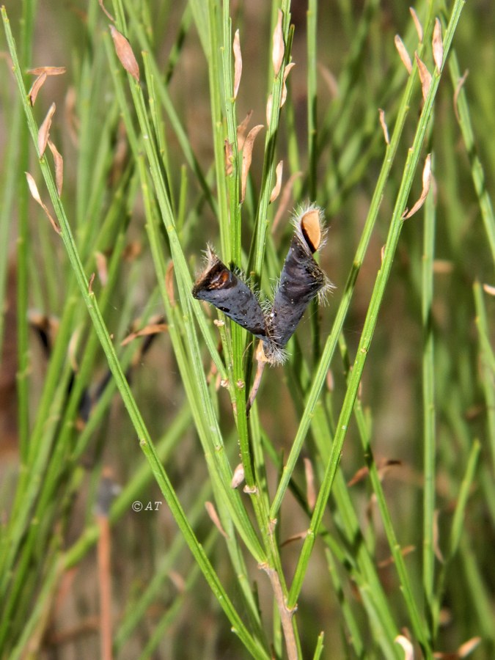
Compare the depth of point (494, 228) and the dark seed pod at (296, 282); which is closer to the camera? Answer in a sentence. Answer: The dark seed pod at (296, 282) is nearer.
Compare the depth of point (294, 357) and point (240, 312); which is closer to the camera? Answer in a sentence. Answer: Point (240, 312) is nearer.
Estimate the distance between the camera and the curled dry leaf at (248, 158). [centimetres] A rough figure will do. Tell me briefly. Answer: Roughly 19cm.
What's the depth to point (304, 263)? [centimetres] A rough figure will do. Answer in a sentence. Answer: The depth is 17cm.
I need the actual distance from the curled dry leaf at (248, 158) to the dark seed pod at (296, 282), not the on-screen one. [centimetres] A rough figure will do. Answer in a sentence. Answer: I get 3cm.
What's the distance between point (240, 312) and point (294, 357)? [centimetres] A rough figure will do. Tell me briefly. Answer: Looks like 5cm.
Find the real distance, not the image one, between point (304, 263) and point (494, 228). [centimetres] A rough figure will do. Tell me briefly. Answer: Straight line: 8cm.
